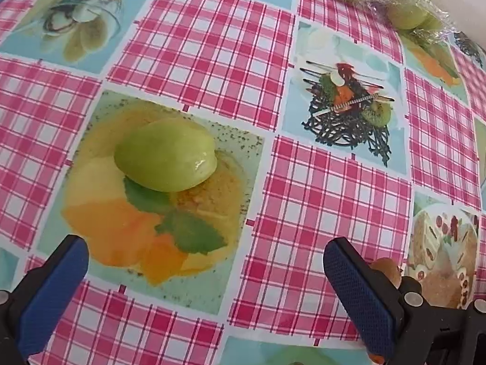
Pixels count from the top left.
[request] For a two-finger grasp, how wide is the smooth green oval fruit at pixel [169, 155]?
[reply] Roughly 3.7 cm
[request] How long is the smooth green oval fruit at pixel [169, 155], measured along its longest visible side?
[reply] Roughly 5.2 cm
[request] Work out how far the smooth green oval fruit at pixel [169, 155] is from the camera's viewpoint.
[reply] Roughly 13.6 cm
